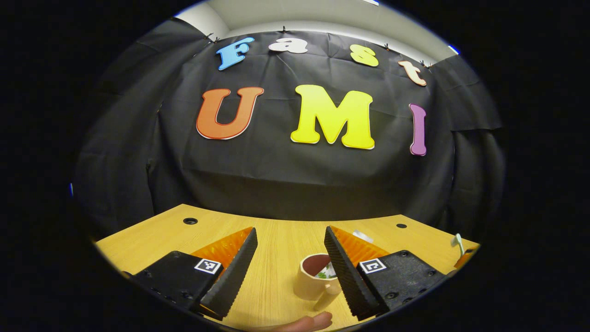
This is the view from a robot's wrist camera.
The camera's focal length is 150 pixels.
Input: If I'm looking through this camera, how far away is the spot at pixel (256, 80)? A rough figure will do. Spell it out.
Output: fifty-four centimetres
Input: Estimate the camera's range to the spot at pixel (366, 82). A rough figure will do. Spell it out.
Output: fifty-two centimetres
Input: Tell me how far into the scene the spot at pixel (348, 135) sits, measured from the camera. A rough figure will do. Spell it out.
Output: fifty-three centimetres
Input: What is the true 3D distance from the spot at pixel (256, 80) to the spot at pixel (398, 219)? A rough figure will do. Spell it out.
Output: ninety-six centimetres
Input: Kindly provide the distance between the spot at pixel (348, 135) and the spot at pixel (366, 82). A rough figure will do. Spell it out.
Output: thirty-four centimetres
